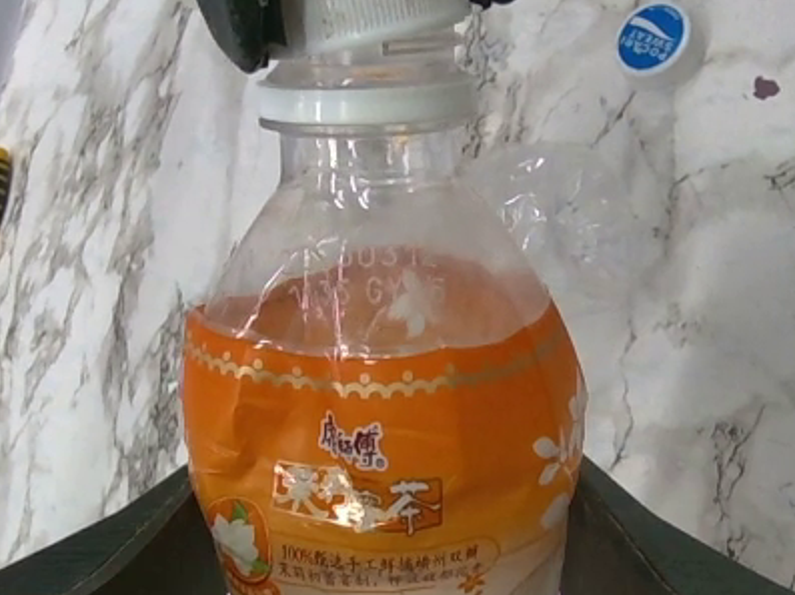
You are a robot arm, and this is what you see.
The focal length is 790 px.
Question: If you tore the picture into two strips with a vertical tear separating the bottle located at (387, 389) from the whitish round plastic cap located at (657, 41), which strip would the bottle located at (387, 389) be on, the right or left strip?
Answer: Left.

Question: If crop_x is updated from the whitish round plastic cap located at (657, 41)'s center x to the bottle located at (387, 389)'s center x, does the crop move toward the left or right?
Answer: Left.

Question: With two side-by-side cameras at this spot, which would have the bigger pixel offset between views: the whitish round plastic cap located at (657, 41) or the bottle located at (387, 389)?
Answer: The bottle.

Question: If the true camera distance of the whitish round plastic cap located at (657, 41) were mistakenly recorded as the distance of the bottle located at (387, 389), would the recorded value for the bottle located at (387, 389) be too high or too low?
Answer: Too high.

